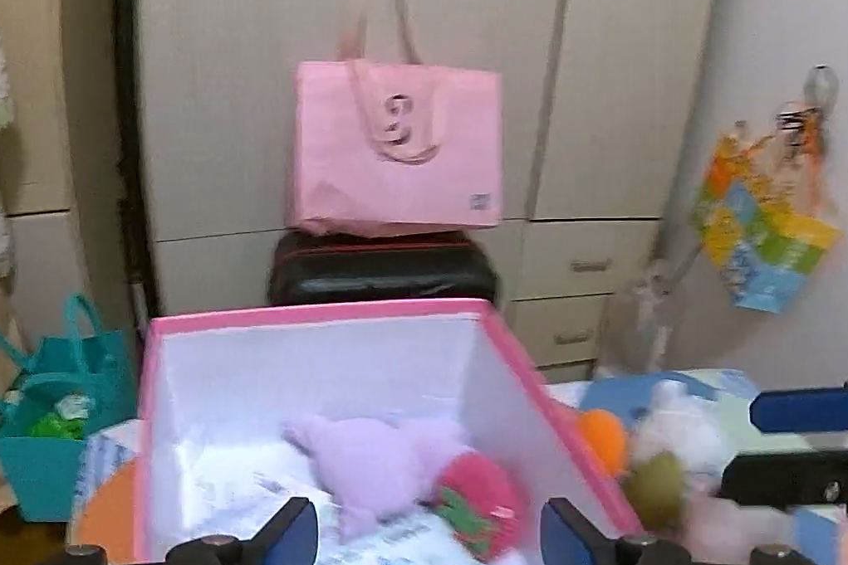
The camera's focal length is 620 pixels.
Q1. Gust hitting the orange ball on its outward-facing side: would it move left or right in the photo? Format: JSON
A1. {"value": "left"}

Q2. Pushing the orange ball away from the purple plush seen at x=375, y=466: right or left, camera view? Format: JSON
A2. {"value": "right"}

